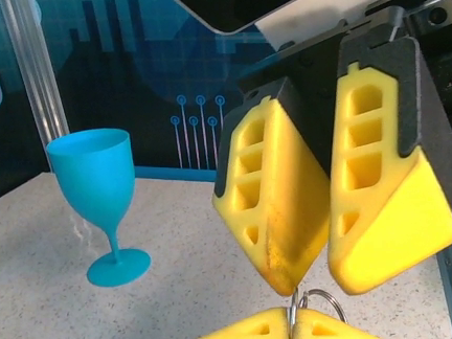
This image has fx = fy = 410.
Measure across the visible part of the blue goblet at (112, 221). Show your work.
Physical size ≈ 18.2 cm
Edge pixels: (84, 131), (131, 280)
Size in pixels = √((131 - 84)² + (280 - 131)²) = 156 px
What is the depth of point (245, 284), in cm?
46.6
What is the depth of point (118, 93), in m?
0.749
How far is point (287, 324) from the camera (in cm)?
8.1
